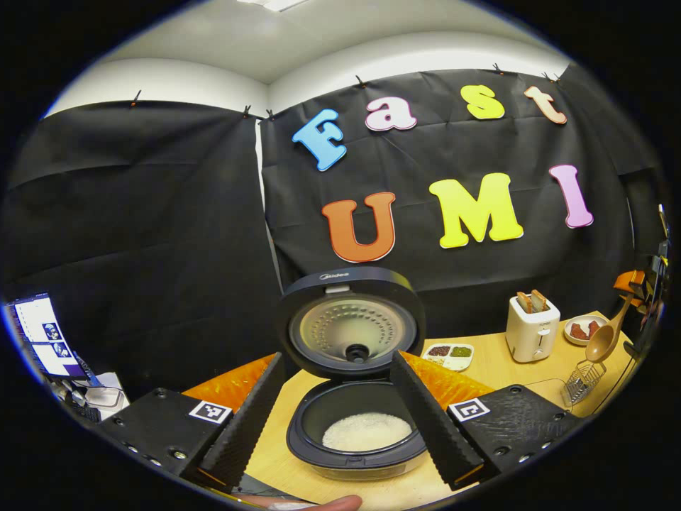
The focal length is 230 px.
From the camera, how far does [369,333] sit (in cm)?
32.0

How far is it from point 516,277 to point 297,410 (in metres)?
0.800

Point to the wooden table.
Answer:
(494, 365)

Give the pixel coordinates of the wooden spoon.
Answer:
(600,345)

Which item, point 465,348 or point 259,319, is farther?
point 259,319

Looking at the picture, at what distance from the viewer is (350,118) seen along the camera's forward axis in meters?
0.874

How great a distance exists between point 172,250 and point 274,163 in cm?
68.6

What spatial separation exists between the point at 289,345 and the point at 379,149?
0.875 metres

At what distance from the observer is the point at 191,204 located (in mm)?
727

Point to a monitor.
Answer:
(43, 333)

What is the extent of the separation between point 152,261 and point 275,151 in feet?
2.740

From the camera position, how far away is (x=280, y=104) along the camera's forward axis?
121.6 cm

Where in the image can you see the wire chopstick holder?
(577, 383)

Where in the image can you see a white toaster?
(533, 330)

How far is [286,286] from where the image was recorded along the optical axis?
106.2cm

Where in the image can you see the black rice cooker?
[355, 443]

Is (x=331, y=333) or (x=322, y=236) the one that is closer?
(x=331, y=333)

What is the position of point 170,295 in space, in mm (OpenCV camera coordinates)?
(-607, 161, 630)

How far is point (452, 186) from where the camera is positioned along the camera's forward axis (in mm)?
728

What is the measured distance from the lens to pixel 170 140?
0.610m

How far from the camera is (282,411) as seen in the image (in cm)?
41.5

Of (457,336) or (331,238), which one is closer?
(457,336)

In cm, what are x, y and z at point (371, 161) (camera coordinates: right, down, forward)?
(12.7, -44.1, 85.7)
